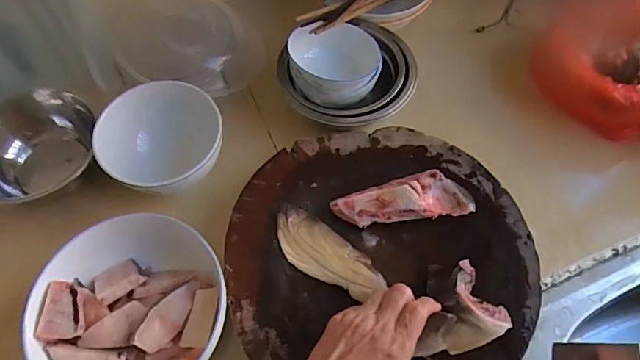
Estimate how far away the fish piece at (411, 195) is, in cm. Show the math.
Opposite edges: (329, 206), (465, 189)
Real size ≈ 14.4 cm
Apparent size = √((465 - 329)² + (206 - 189)²) = 137 px
Focal length ≈ 470 px
Distance = focal length · real size / apparent size = 470 · 14.4 / 137 = 49.4 cm
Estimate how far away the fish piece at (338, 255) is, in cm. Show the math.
Opposite edges: (277, 214), (377, 291)
Real size ≈ 12.4 cm
Apparent size = √((377 - 277)² + (291 - 214)²) = 126 px
Distance = focal length · real size / apparent size = 470 · 12.4 / 126 = 46.3 cm
